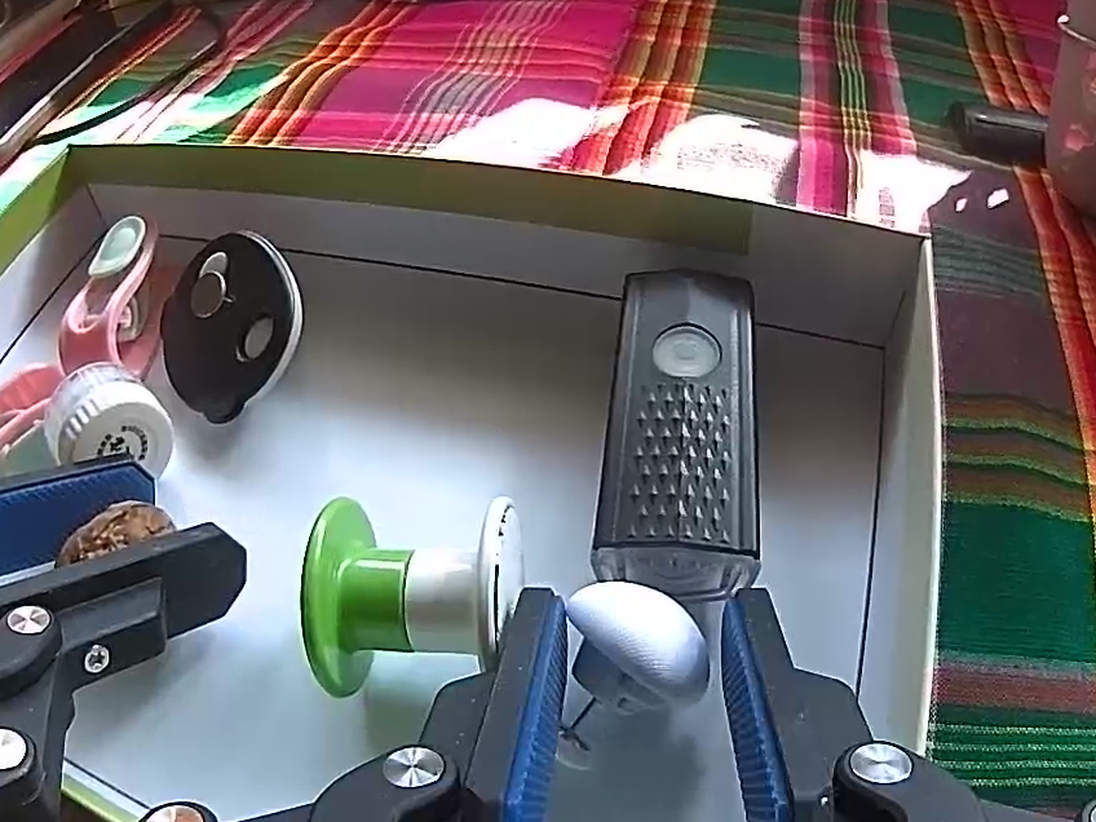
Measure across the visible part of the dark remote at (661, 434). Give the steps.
Real span ≈ 2.6 cm
Edge pixels: (608, 434), (755, 434)
Span in pixels = 755 - 608 = 147 px
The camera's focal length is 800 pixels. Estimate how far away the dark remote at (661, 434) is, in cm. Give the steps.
Distance from the camera = focal length × real span / span in pixels = 800 × 2.6 / 147 = 14.1 cm
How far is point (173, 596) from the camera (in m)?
0.12
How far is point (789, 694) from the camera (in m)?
0.09
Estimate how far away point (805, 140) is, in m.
0.24
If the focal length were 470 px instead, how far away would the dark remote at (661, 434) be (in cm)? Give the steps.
Distance from the camera = focal length × real span / span in pixels = 470 × 2.6 / 147 = 8.3 cm
